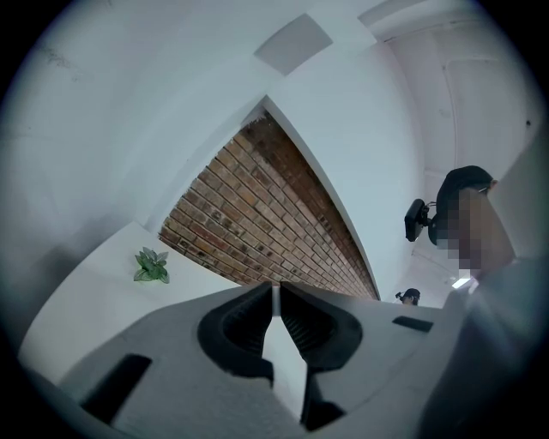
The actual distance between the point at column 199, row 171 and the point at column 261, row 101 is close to 386mm.
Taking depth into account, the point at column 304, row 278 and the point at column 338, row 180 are 803mm apart.
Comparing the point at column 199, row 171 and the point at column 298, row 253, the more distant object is the point at column 298, row 253.
